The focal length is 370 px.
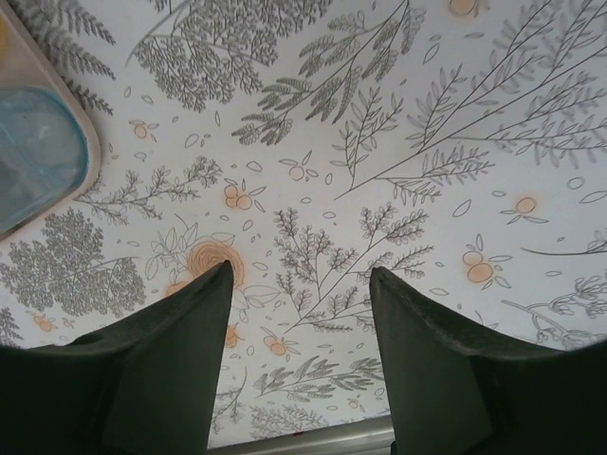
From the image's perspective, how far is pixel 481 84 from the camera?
16.5cm

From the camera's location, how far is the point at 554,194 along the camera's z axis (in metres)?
0.177

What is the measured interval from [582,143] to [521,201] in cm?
3.5

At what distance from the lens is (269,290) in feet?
0.781

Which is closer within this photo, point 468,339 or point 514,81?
point 468,339

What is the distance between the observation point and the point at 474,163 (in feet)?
0.589

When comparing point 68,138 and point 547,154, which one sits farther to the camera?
point 68,138

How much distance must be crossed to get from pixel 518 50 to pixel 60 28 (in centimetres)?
22.8

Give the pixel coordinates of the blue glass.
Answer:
(38, 152)

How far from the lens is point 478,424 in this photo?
0.208ft

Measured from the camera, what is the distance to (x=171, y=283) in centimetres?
25.5

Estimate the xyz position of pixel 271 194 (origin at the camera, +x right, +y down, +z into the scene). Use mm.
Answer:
(-19, -18, 211)

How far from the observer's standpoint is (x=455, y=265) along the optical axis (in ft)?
0.667

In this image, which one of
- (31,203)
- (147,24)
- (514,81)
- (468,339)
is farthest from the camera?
(31,203)

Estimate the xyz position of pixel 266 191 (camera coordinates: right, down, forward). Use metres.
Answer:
(-0.022, -0.019, 0.211)

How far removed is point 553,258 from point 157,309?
190mm

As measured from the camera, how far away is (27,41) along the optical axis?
7.69 inches

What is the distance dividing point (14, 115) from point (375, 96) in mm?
185
